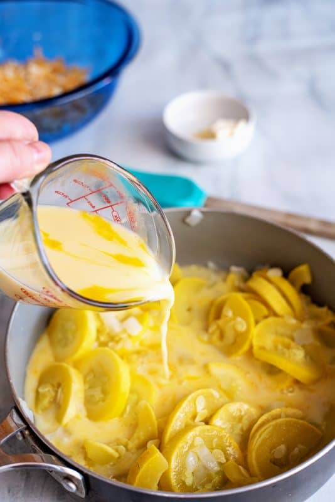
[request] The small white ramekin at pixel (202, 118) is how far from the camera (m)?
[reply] 0.872 metres.
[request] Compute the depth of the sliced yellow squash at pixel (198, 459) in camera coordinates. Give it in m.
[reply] 0.547 metres.
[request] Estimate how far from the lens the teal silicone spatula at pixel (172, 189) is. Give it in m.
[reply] 0.725 metres.
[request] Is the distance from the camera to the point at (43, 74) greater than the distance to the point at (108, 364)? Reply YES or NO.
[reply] YES.
